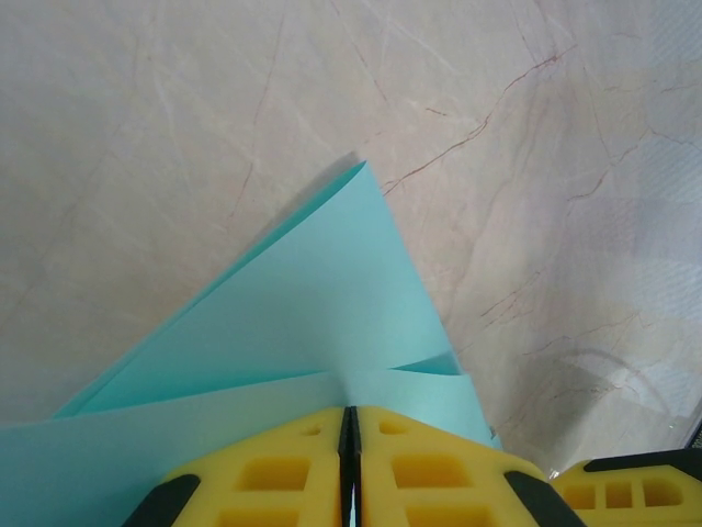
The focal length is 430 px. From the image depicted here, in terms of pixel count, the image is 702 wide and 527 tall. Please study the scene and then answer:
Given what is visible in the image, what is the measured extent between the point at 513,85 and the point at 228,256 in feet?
0.286

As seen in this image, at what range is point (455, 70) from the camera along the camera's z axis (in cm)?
9.6

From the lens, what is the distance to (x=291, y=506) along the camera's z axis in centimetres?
5.7

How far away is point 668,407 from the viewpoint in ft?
0.906

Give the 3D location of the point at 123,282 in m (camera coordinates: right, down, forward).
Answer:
(-0.032, 0.003, 0.061)

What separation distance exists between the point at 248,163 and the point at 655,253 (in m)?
0.213

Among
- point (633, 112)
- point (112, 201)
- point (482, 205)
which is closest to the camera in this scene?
point (112, 201)

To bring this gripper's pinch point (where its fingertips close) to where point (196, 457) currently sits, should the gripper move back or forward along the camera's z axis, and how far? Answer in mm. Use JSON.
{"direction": "back", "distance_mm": 25}

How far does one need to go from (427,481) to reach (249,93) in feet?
0.228

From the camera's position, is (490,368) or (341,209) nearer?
(341,209)

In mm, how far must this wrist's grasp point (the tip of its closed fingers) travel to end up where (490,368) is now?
56

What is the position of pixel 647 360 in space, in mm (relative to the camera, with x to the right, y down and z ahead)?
(162, 51, 228)

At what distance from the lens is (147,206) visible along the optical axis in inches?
2.42

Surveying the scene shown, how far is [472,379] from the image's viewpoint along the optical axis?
0.123 meters

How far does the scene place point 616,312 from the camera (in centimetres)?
18.7

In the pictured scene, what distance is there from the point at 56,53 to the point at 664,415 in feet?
1.136

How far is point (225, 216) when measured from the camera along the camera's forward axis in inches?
2.72

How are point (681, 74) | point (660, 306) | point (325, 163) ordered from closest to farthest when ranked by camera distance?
point (325, 163), point (681, 74), point (660, 306)

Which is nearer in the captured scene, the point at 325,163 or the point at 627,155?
the point at 325,163

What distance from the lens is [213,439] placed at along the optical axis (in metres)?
0.071

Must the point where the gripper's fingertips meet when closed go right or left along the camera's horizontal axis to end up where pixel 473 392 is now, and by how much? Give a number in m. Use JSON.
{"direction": "right", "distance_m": 0.036}

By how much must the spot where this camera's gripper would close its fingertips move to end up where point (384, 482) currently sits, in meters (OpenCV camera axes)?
(0.005, -0.004, -0.032)

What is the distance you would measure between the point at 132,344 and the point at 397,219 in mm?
56

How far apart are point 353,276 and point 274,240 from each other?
20 millimetres

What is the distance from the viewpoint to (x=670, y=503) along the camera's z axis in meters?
0.129

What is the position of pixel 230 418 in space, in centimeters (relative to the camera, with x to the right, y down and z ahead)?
(-1.9, 2.6, 7.3)

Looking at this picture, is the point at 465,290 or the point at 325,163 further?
the point at 465,290
